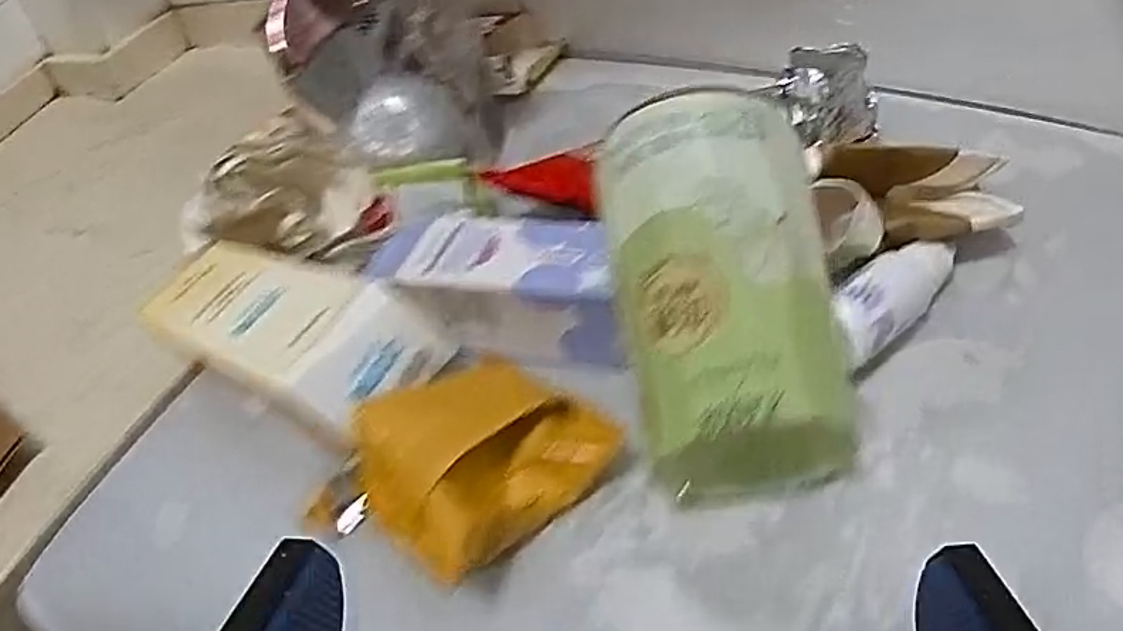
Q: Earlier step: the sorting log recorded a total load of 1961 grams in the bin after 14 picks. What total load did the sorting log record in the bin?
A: The sorting log recorded a total load of 1961 grams.
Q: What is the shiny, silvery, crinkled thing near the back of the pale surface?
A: Crumpled foil
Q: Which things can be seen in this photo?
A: There is a green cylindrical container, an orange-yellow packet, some cartons, a white tube, crumpled foil, brown paper pieces, something red and some clear plastic on a pale surface.
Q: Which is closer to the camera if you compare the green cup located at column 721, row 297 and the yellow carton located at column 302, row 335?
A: the green cup
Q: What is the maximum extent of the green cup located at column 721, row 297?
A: roughly 11.9 cm
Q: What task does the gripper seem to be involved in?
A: It seems to be picking up or sorting a pile of discarded packaging and other trash.
